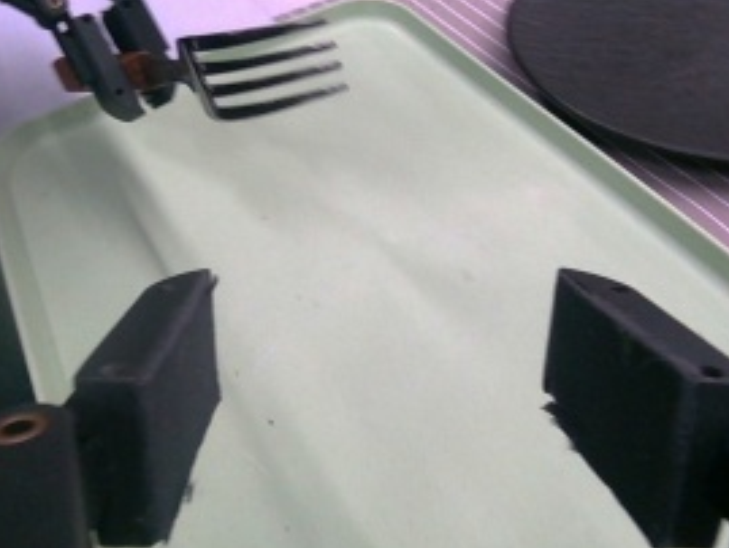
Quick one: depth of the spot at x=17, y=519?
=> About 51 mm.
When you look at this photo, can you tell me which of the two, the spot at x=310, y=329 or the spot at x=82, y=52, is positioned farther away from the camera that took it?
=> The spot at x=310, y=329.
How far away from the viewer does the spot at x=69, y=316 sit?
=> About 252 mm.
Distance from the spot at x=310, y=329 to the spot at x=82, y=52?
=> About 136 mm.
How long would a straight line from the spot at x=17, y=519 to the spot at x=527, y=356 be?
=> About 206 mm.
